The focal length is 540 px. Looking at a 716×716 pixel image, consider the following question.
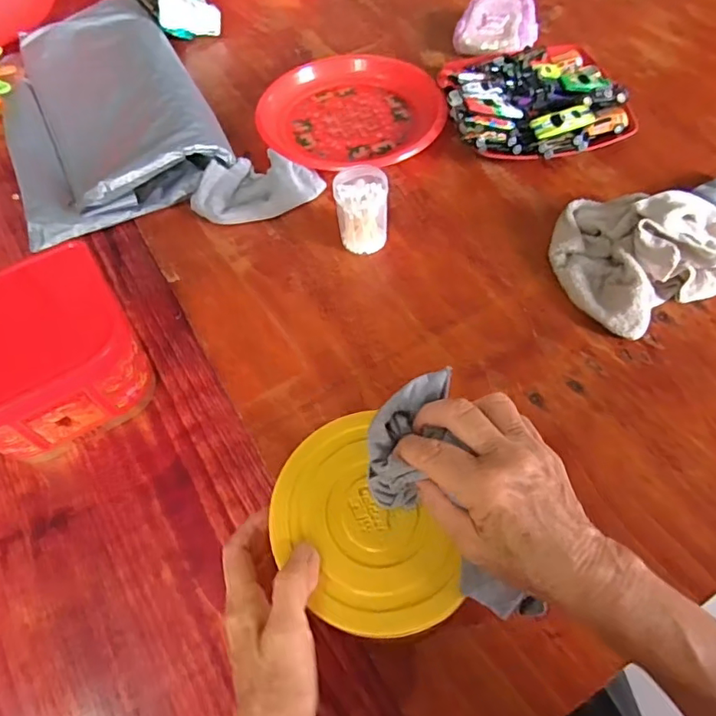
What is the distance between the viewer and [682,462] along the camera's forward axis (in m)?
0.447

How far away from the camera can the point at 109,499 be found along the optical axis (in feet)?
1.503

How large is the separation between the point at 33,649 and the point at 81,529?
0.088 meters

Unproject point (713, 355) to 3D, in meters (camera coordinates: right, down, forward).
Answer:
(0.323, -0.002, 0.492)

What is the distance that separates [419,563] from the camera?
32.4 cm

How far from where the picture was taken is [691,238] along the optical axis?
0.504 meters

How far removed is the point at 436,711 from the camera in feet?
1.216

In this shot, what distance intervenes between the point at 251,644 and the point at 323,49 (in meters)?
0.777

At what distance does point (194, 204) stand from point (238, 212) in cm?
5.2

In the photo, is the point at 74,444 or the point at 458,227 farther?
the point at 458,227

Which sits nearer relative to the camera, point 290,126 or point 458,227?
point 458,227

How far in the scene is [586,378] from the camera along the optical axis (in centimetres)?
48.1

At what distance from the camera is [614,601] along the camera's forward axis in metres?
0.268

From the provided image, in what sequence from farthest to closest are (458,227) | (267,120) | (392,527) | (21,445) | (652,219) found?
(267,120) → (458,227) → (652,219) → (21,445) → (392,527)

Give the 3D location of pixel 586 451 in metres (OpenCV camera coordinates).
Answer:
(0.194, 0.079, 0.460)

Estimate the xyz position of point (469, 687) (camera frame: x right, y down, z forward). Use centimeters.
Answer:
(7.8, 22.9, 37.7)

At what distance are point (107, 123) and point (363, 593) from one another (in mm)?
651

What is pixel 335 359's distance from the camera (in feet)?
1.673

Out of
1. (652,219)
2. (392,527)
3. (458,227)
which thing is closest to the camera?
(392,527)

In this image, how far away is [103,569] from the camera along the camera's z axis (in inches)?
16.81

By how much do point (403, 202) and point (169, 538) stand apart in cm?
41.8

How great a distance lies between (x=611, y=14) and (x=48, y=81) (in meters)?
0.800

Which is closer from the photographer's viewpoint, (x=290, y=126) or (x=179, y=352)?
(x=179, y=352)
